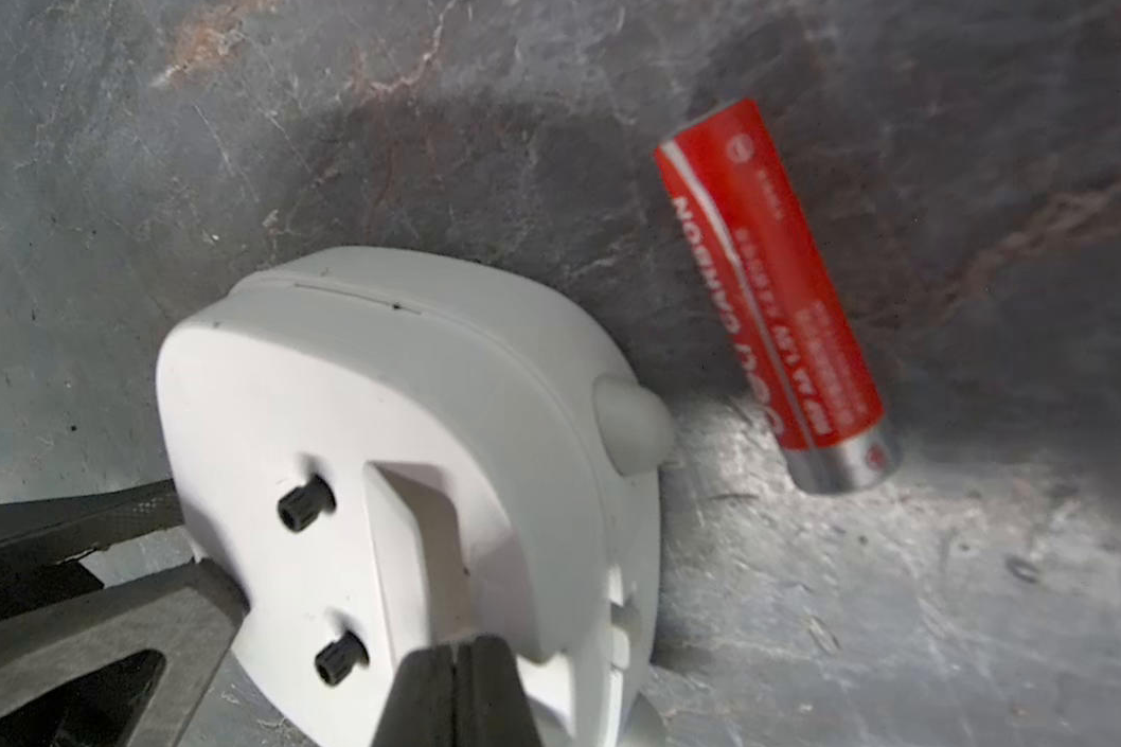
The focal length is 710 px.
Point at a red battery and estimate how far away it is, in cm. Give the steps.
Position in the image: (721, 165)
Opposite edges: (699, 121), (856, 490)
Size in pixels = sqrt((856 - 699)^2 + (490 - 121)^2) = 401 px
Real size: about 4.7 cm
Distance = focal length * real size / size in pixels = 710 * 4.7 / 401 = 8.3 cm
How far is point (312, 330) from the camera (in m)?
0.112
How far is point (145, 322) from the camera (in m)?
0.215
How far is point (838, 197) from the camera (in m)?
0.091
